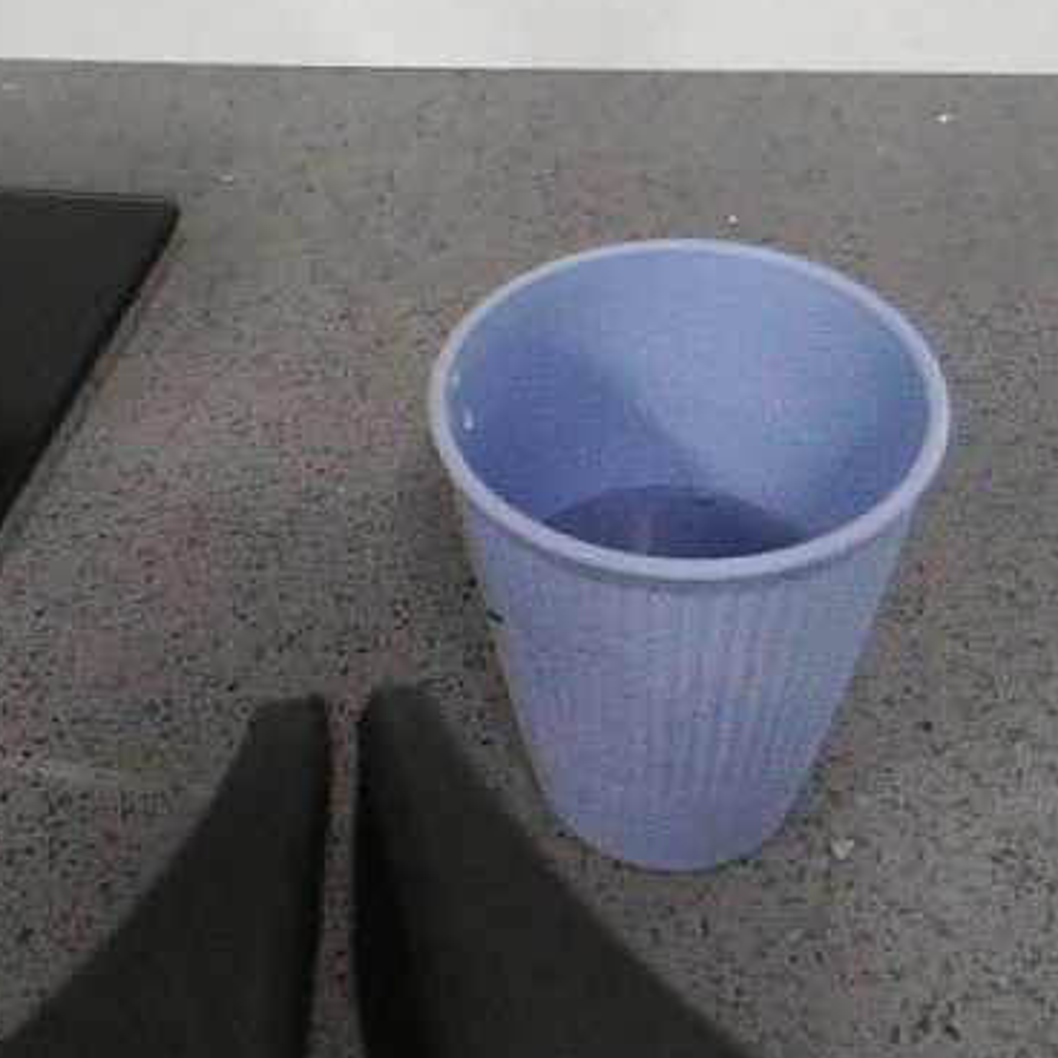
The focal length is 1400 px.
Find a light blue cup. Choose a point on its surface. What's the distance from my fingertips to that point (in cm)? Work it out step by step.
Where the fingertips would meet: pixel (366, 797), depth ≈ 11.7 cm
Light blue cup: pixel (694, 590), depth ≈ 20.2 cm
Forward = object depth − fingertip depth = 20.2 − 11.7 = 8.5 cm
Right of the fingertips ≈ 4.7 cm
Down from the fingertips ≈ -0.7 cm
Total distance = √(forward² + right² + down²) = √(8.5² + 4.7² + (-0.7)²) = 9.7 cm
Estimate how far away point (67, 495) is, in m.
0.386
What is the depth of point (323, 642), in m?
0.336
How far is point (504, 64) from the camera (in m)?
0.526
